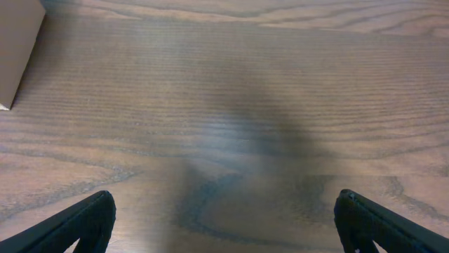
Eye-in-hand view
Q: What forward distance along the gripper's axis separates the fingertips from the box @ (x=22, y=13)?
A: about 17.5 cm
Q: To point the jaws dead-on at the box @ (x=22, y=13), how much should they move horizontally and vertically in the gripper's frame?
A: left: 19.7 cm, up: 7.9 cm
